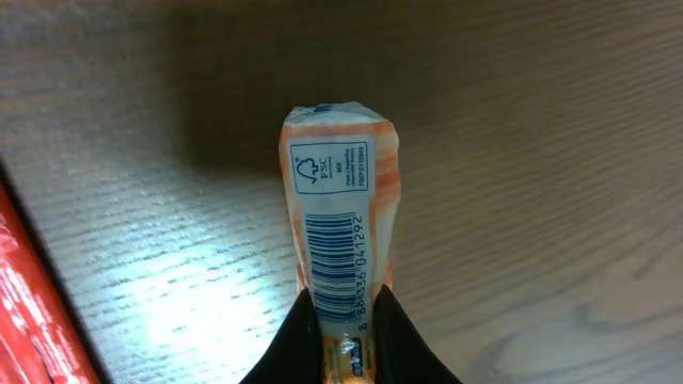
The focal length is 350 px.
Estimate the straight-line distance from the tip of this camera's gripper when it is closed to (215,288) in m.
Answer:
0.064

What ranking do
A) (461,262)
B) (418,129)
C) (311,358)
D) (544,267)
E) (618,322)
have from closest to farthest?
(311,358) → (418,129) → (461,262) → (544,267) → (618,322)

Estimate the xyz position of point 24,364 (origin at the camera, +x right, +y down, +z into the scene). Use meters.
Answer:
(-0.102, 0.057, 0.112)

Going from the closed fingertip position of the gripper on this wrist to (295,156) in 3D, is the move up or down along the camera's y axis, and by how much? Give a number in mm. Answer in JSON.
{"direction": "up", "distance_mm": 41}

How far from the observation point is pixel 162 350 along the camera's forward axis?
0.446ft

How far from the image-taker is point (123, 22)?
0.106 metres

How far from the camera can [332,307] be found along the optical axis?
0.070m

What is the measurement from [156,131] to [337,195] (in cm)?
8.2

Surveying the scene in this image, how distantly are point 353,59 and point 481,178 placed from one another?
0.084 meters

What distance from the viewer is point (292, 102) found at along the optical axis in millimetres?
128

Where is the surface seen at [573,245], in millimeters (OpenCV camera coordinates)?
(136, 32, 199)

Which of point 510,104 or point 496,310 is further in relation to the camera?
point 496,310

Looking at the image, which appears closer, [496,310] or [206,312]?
[206,312]

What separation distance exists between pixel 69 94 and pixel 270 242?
0.082 m

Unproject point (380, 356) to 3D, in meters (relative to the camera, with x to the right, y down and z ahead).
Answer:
(0.008, 0.030, 0.061)

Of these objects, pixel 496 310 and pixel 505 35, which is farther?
pixel 496 310

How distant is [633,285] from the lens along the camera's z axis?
22.8 cm

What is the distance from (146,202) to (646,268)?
29.6 cm

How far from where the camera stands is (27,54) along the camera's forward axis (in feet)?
0.330

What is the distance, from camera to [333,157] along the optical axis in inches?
2.53

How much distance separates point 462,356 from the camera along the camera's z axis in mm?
192

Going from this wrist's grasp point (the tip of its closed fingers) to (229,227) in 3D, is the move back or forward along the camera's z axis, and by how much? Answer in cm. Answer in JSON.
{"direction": "forward", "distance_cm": 3.8}

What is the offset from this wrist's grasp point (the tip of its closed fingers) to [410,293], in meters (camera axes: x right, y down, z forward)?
(0.035, 0.016, 0.074)

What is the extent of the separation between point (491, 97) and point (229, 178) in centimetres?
11.9

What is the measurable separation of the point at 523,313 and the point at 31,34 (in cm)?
24.9

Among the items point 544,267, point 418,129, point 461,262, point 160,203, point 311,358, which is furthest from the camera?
point 544,267

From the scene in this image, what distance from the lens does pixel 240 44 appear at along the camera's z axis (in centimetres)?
11.8
